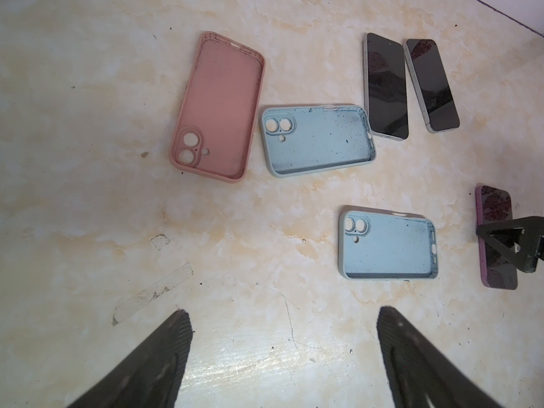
Question: Determine the axial distance between the fingertips and the phone case at column 214, row 128.
(A) 18.2 cm (B) 9.1 cm (C) 2.3 cm (D) 4.6 cm
Answer: A

Question: Determine the axial distance between the fingertips and the blue case at column 391, row 250.
(A) 154.1 cm (B) 35.1 cm (C) 16.7 cm (D) 73.5 cm
Answer: C

Question: Is the gripper lined up with the phone case at column 214, row 128 to within 4 cm?
(A) No (B) Yes
Answer: A

Question: What lateral correction lines the TCP up with the blue case at column 391, row 250?
(A) right 14.1 cm (B) left 14.1 cm
Answer: A

